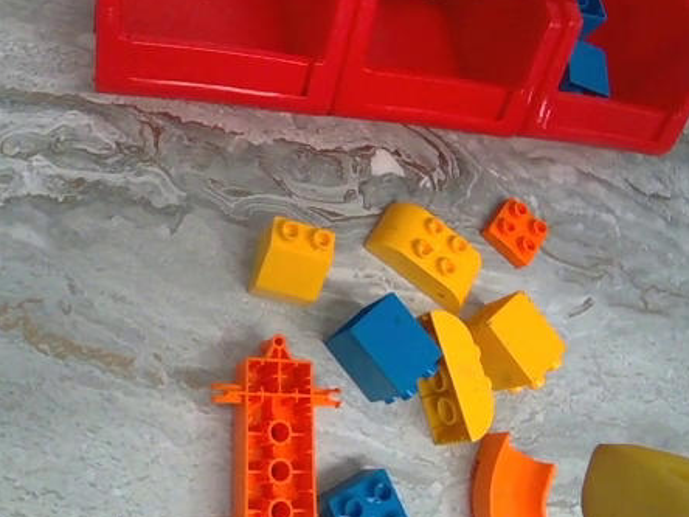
Looking across the image horizontally, which side of the gripper fingers is the blue cube at (587, 75) on? Return JSON. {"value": "right"}
The small blue brick at (362, 510) stays put; to reach it, must the blue cube at (587, 75) move farther from the camera or closer to it? Return JSON. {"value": "closer"}
From the orange brick at (514, 233), is the gripper toward the left or right edge of the image? Return JSON. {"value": "left"}
Quick one: is the gripper right or left of the small blue brick at (362, 510) in the frame? Return JSON. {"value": "left"}
In this image, which way should the gripper move vertically to get farther from the small blue brick at (362, 510)? Answer up or down. Return JSON. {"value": "up"}
To place the small blue brick at (362, 510) at the orange brick at (514, 233), would a person move it down or up in the picture? Return JSON. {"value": "up"}
In image coordinates, must the orange brick at (514, 233) move up or down to reach the blue cube at (587, 75)? Return JSON. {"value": "up"}
